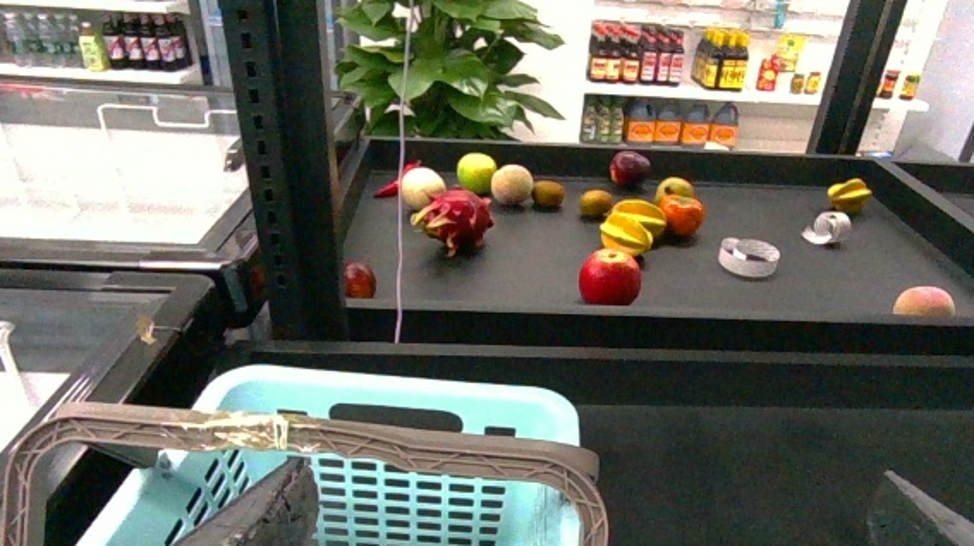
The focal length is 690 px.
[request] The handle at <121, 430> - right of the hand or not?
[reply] no
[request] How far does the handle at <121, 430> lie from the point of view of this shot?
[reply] 32.0 cm
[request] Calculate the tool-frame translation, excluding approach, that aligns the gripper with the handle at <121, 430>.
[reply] 20.0 cm to the left; 12.3 cm down
